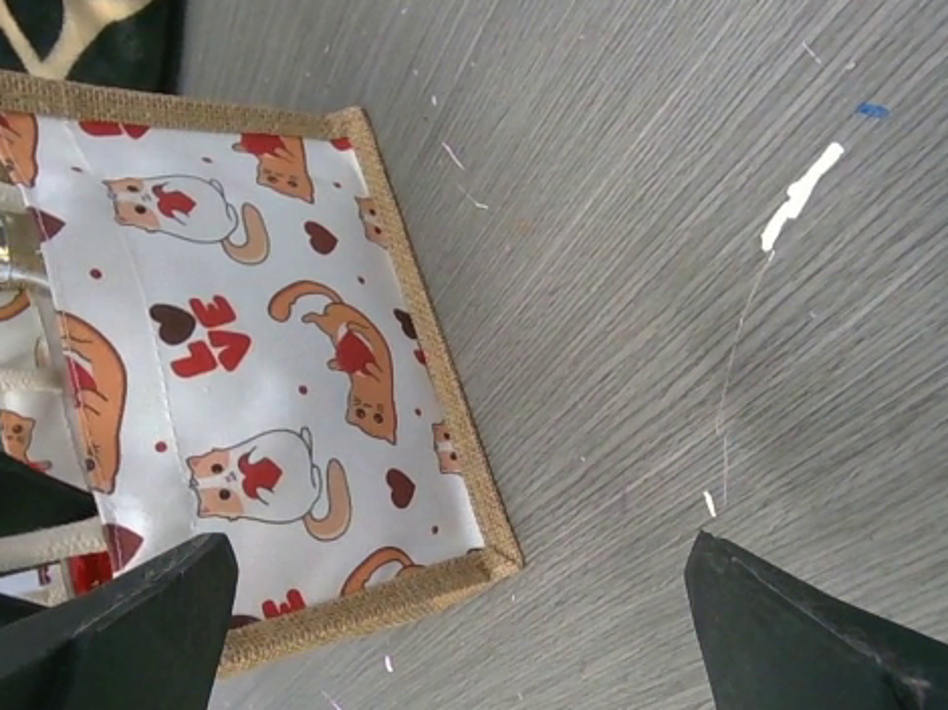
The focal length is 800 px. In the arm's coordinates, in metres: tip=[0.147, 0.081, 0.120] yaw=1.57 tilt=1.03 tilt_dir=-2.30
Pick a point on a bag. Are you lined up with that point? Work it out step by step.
Bag: at (462, 553)
Where the gripper would land, going straight down: (787, 456)
Offset right in the picture ≈ -0.120 m
Offset up in the picture ≈ -0.060 m
Picture right, in the arm's axes = (cos(yaw), sin(yaw)) = (cos(1.57), sin(1.57)) = (0.001, 1.000)
Picture up, in the arm's axes = (-sin(yaw), cos(yaw)) = (-1.000, 0.001)
Move = offset right × picture right + offset up × picture up = -0.120 × (0.001, 1.000) + (-0.060) × (-1.000, 0.001) = (0.060, -0.120) m
Target = tip + move = (0.147, 0.081) + (0.060, -0.120) = (0.207, -0.039) m
Distance to move = √(0.060² + (-0.120)²) = 0.134 m
Lined up (within 0.02 m)? 0.134 ≥ 0.02, so no
